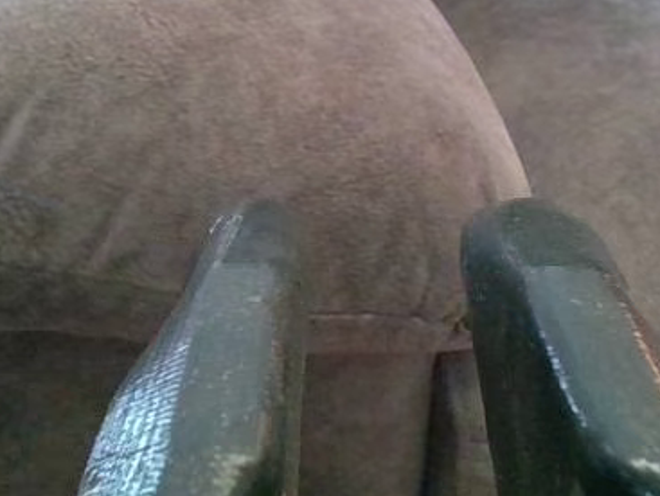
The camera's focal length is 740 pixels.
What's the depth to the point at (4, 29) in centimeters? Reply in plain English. The picture puts the point at (4, 29) at a depth of 19.2 cm.
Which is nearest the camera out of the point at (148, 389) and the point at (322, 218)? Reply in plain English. When the point at (148, 389) and the point at (322, 218) are compared by distance to the camera, the closer is the point at (148, 389).
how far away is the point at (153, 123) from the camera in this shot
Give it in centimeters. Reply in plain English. The distance between the lens and the point at (153, 123) is 19.4 cm.
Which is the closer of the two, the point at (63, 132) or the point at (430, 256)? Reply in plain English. Depth-wise, of the point at (63, 132) and the point at (430, 256), the nearer is the point at (63, 132).
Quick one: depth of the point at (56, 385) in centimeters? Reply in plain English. In this image, the depth of the point at (56, 385) is roughly 27.4 cm.
